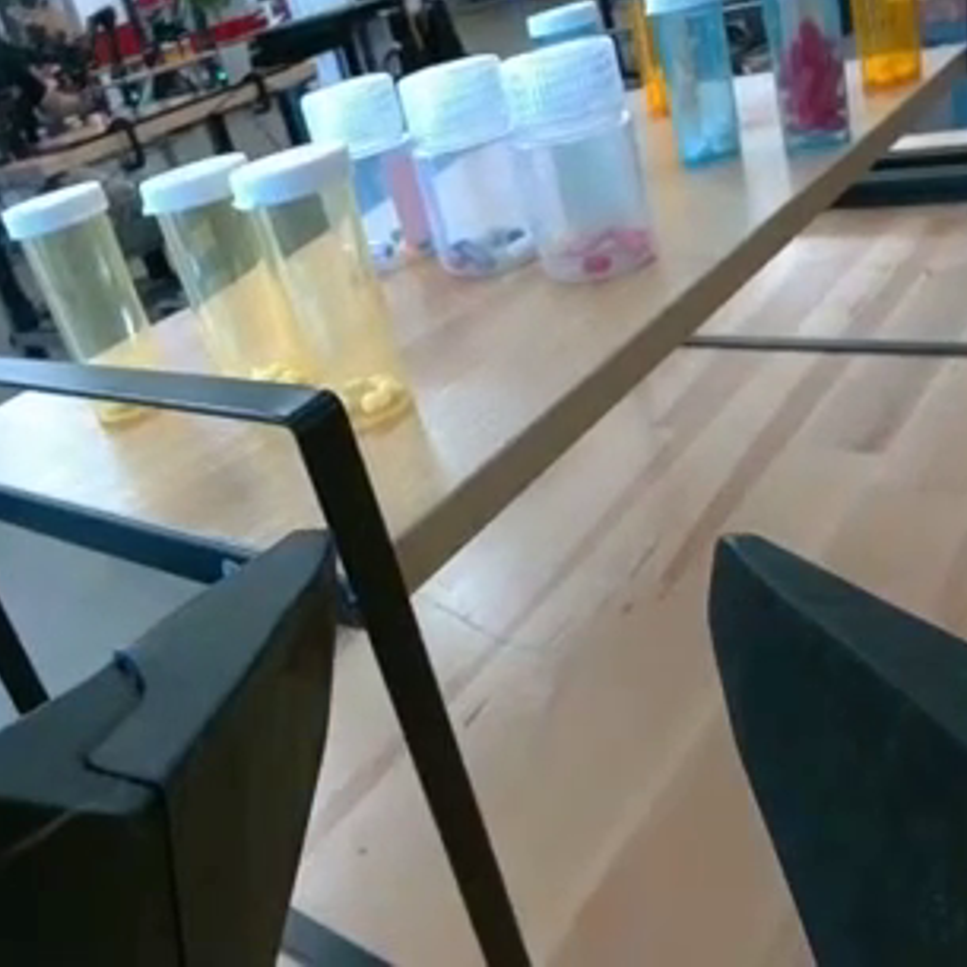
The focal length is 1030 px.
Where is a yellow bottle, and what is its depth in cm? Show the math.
Pixel: (58, 223)
Endpoints: (45, 299), (129, 271)
Size in the image = √((129 - 45)² + (299 - 271)²) = 89 px
Actual size ≈ 2.3 cm
Distance = focal length · actual size / size in the image = 1030 · 2.3 / 89 = 26.6 cm
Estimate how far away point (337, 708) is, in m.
0.379
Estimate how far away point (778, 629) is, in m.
0.090
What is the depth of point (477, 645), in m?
0.391
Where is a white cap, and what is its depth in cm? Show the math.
Pixel: (299, 172)
Endpoints: (236, 193), (350, 155)
Size in the image = √((350 - 236)² + (193 - 155)²) = 120 px
Actual size ≈ 2.7 cm
Distance = focal length · actual size / size in the image = 1030 · 2.7 / 120 = 23.2 cm
